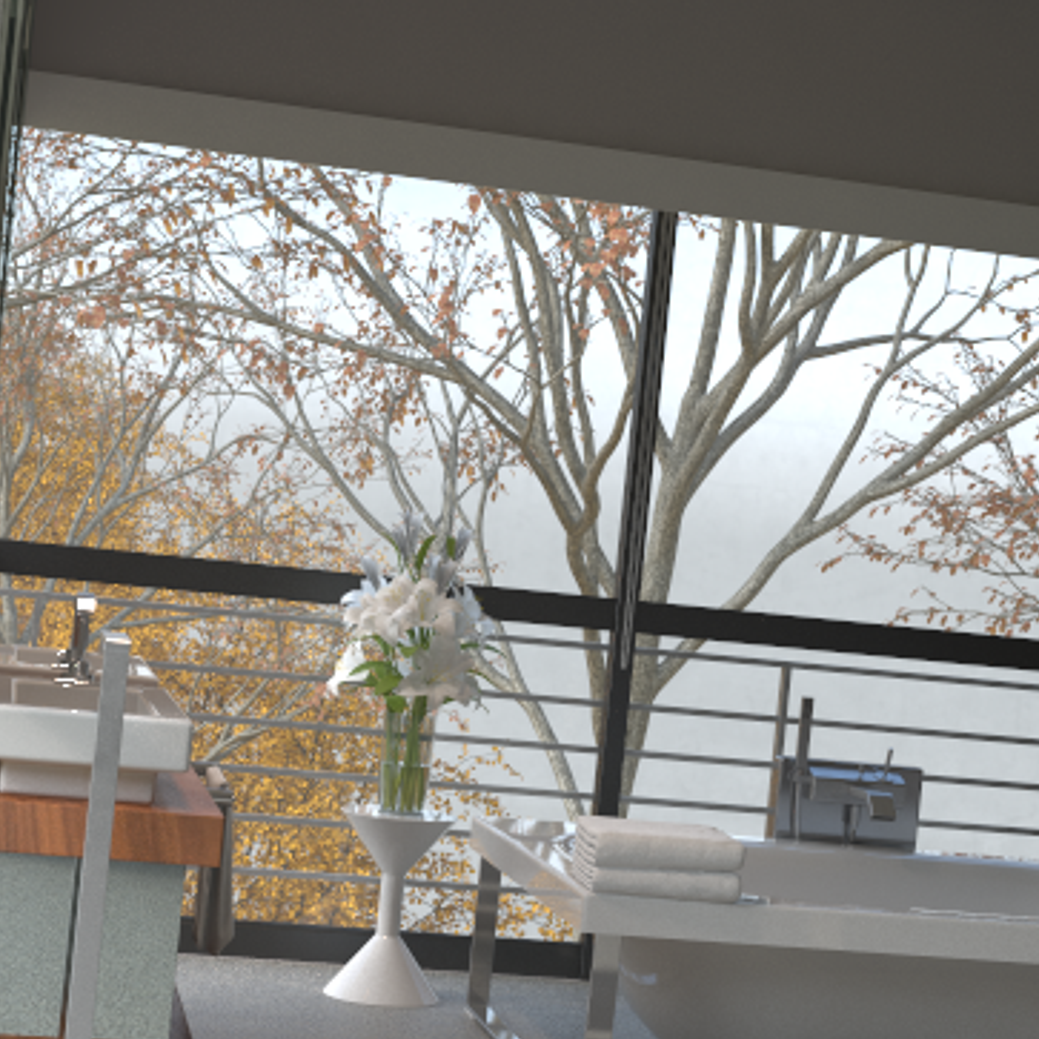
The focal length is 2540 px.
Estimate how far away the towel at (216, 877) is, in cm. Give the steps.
Opposite edges: (214, 764), (214, 955)
Physical size: about 38.7 cm
Apparent size = 955 - 764 = 191 px
Distance = focal length * physical size / apparent size = 2540 * 38.7 / 191 = 514.6 cm
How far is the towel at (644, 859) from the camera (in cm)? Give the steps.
Opposite edges: (566, 851), (741, 867)
Physical size: about 37.2 cm
Apparent size = sqrt((741 - 566)^2 + (867 - 851)^2) = 176 px
Distance = focal length * physical size / apparent size = 2540 * 37.2 / 176 = 536.9 cm
